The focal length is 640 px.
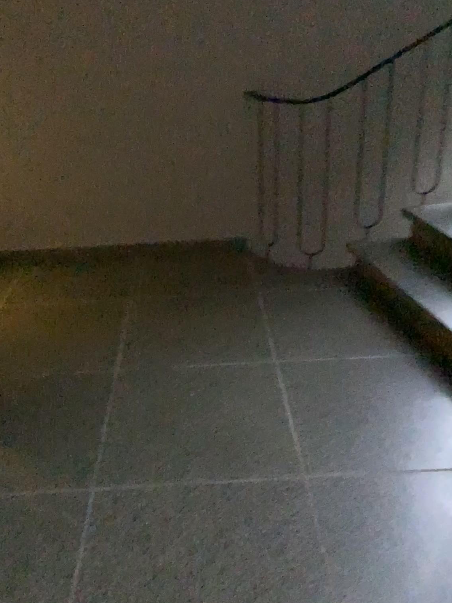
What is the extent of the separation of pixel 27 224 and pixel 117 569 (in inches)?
102

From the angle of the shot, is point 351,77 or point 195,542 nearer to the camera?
point 195,542

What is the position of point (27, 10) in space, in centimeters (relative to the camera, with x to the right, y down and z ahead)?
(-104, -153, 333)

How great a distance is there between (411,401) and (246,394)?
62 cm

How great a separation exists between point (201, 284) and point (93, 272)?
0.68 meters

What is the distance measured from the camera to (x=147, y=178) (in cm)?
375

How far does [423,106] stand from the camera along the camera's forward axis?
3699 millimetres

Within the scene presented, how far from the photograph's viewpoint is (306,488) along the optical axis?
6.54ft

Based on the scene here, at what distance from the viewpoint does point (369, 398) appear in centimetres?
244

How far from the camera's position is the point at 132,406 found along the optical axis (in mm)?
2432

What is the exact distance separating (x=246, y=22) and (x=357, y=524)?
106 inches

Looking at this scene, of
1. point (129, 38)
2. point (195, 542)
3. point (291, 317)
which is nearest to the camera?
point (195, 542)

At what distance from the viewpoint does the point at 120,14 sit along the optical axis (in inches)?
133

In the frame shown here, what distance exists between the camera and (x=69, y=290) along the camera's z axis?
346 centimetres

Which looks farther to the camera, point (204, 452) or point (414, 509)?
point (204, 452)

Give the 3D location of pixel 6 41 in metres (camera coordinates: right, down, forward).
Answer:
(-1.17, -1.39, 3.38)

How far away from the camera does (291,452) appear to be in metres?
2.16

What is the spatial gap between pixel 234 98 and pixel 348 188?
87 centimetres

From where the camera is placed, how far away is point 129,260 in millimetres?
3841

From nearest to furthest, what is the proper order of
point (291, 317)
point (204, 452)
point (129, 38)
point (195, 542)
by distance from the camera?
point (195, 542), point (204, 452), point (291, 317), point (129, 38)

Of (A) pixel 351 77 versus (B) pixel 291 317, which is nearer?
(B) pixel 291 317

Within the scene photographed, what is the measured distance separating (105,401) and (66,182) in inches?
67.8

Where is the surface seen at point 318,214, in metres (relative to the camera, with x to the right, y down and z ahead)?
(0.57, -0.53, 3.92)
